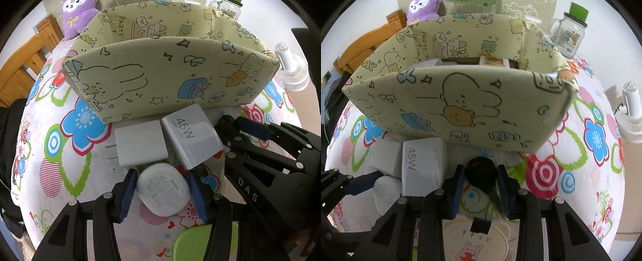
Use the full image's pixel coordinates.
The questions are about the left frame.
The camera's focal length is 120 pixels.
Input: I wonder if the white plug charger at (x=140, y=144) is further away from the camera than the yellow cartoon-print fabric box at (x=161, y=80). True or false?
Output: True.
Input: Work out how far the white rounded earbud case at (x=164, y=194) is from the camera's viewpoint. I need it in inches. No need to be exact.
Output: 4 inches, roughly.
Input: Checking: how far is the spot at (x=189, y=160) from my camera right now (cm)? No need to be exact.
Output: 11 centimetres or so.
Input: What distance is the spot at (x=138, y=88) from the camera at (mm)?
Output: The spot at (x=138, y=88) sits about 86 millimetres away.
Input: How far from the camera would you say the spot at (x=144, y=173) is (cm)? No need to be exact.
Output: The camera is 11 centimetres from the spot at (x=144, y=173).
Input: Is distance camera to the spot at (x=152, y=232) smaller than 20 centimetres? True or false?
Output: True.
